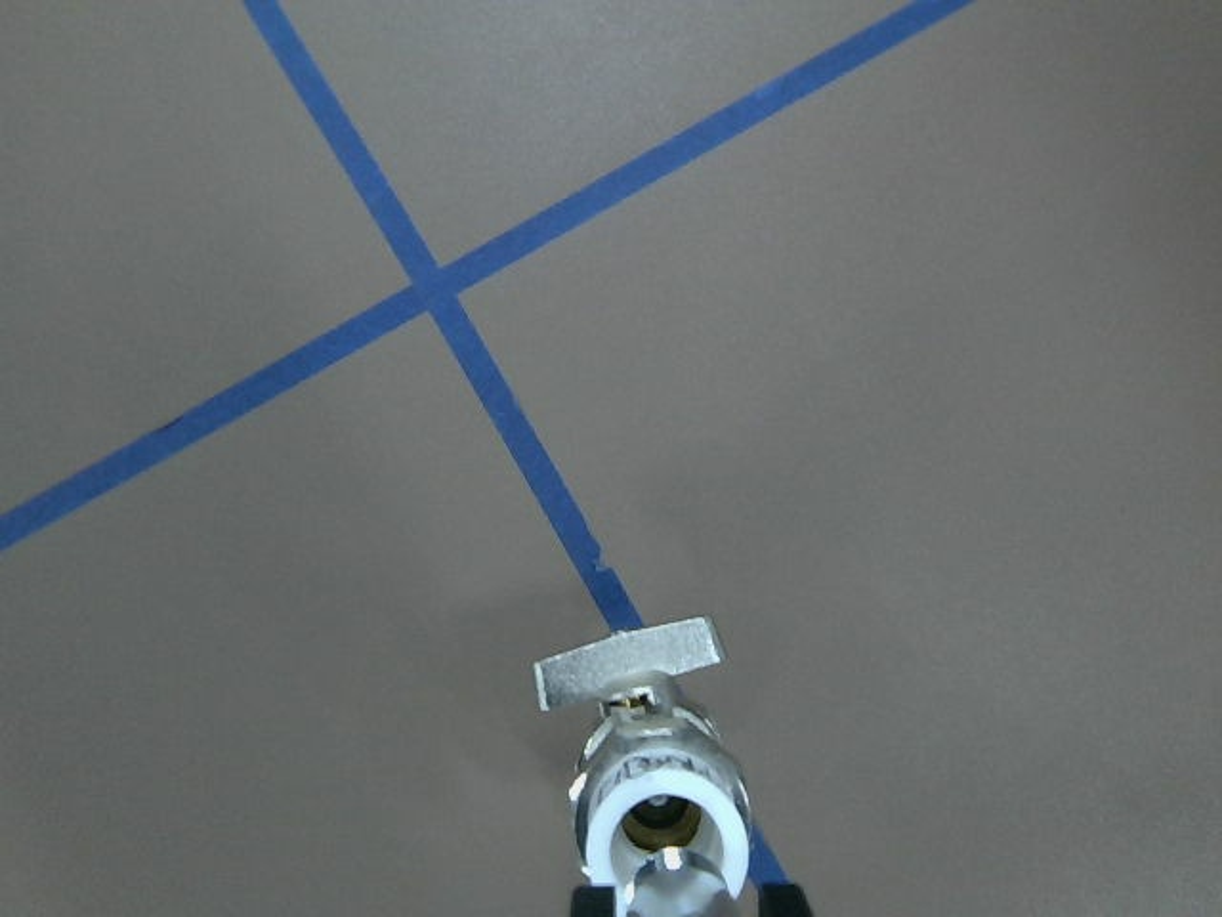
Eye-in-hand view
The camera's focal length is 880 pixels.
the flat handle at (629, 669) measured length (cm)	5
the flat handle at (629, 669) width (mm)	13
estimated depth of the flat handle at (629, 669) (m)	0.23
